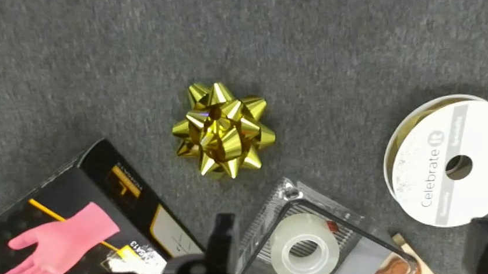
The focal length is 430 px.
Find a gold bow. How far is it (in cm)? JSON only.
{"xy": [223, 134], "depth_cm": 28.4}
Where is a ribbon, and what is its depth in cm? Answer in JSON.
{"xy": [455, 143], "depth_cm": 30.5}
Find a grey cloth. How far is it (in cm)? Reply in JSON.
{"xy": [335, 44], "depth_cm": 29.0}
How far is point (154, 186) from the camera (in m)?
0.324
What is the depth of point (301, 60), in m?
0.291
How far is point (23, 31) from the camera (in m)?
0.274
